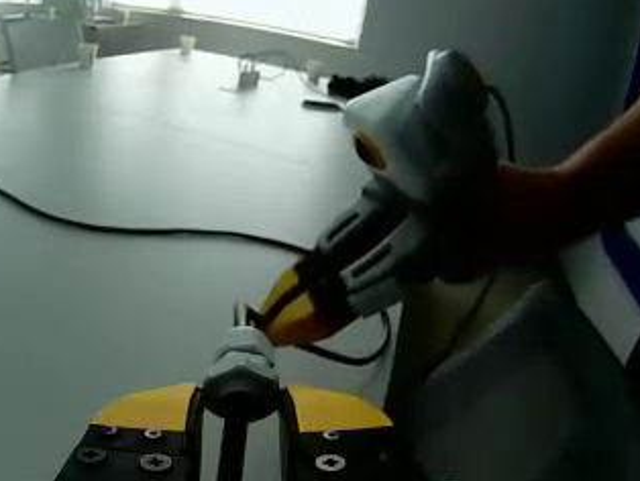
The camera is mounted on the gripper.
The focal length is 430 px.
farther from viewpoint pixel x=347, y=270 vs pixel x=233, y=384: pixel x=347, y=270
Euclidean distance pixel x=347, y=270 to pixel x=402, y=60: 2299 mm
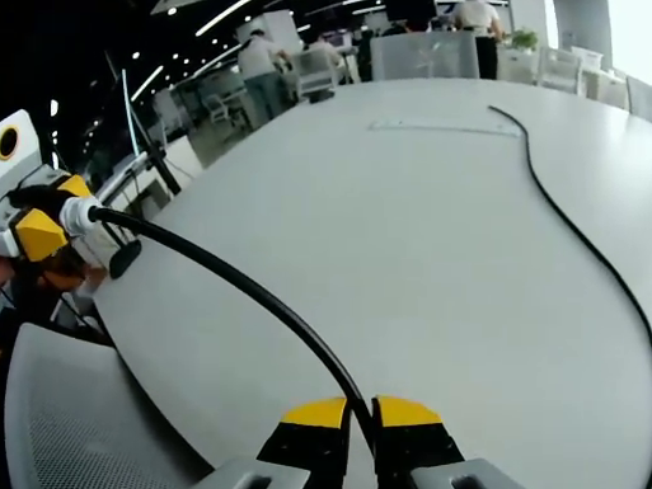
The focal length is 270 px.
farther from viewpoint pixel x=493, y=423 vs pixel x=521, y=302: pixel x=521, y=302
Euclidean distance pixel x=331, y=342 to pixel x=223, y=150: 4057 mm
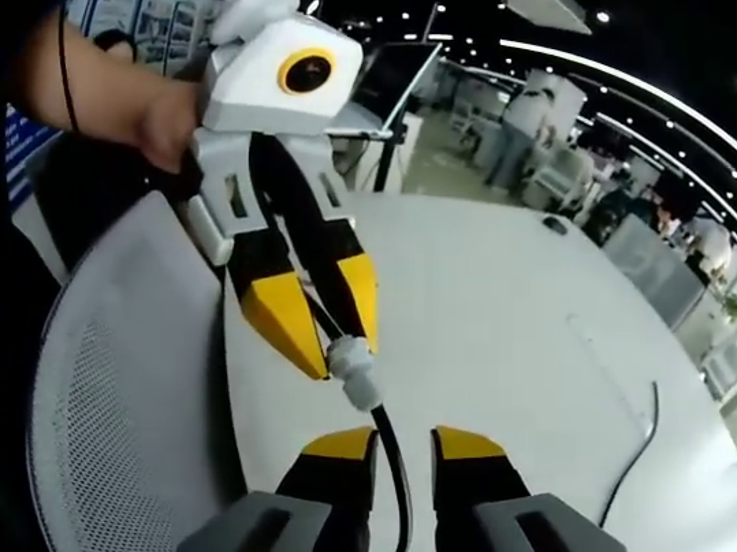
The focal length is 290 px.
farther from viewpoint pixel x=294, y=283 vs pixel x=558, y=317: pixel x=558, y=317
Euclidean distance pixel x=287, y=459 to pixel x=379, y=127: 618 mm
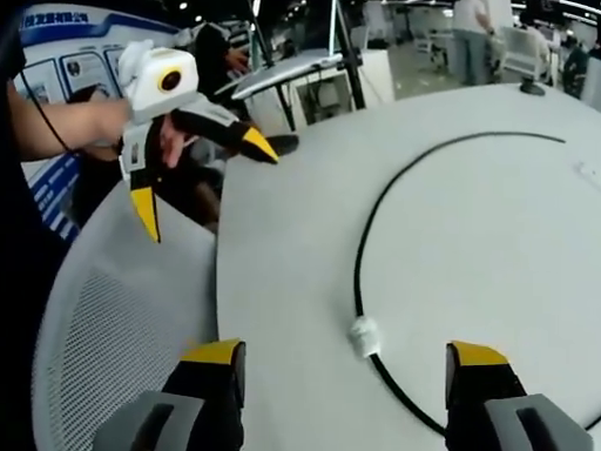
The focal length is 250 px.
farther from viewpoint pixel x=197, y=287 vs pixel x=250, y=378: pixel x=197, y=287
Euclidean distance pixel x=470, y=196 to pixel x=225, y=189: 408 mm
